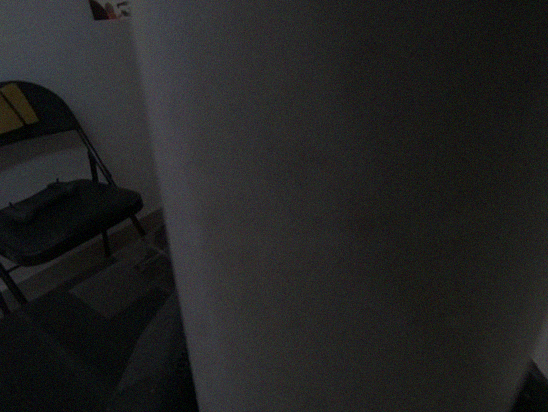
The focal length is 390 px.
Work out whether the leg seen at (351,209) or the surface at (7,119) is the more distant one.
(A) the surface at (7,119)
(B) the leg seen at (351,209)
A
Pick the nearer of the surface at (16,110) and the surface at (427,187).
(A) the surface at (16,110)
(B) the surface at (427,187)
B
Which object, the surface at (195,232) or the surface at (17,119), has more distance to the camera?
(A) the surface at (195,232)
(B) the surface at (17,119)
B
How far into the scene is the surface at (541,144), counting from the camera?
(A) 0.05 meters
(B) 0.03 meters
A
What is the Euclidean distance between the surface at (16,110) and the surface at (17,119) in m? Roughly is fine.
0.02 meters
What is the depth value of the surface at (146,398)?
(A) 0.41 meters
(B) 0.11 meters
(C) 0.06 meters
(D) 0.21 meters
C
